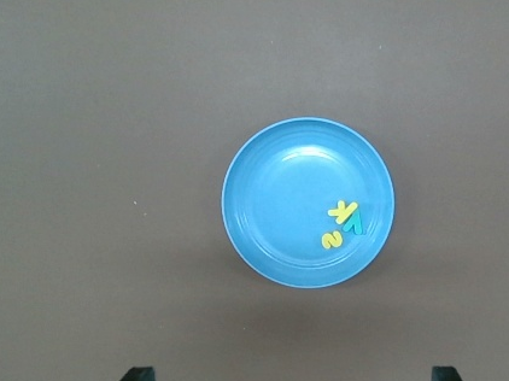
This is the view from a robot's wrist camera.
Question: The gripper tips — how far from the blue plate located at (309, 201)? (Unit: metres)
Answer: about 0.393 metres

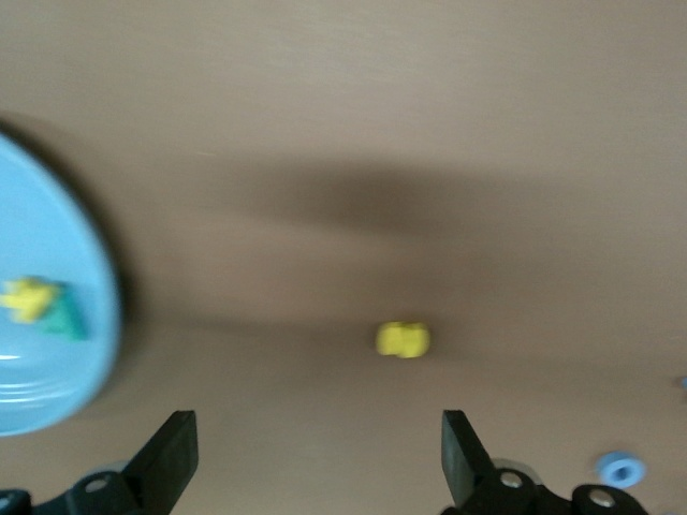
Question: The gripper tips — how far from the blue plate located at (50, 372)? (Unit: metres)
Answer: about 0.191 metres

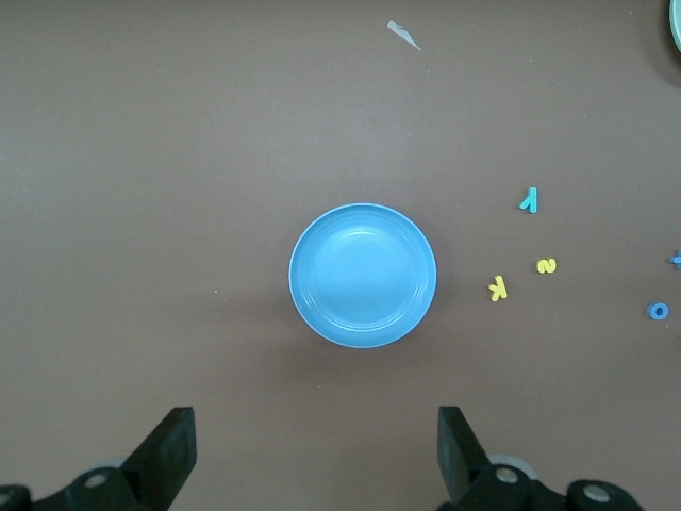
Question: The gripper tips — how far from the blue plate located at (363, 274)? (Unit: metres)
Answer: about 0.410 metres

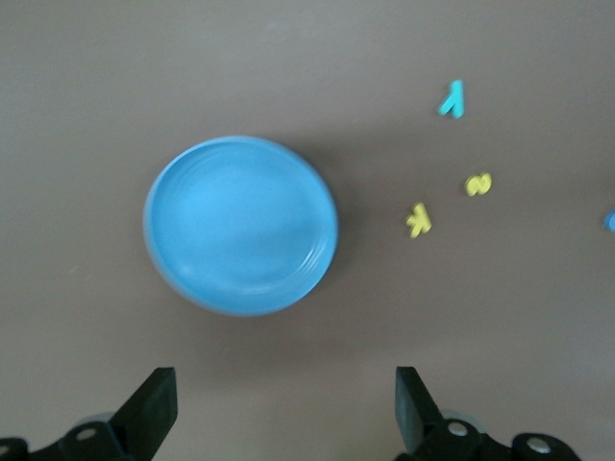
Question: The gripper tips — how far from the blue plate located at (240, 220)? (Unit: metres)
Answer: about 0.259 metres

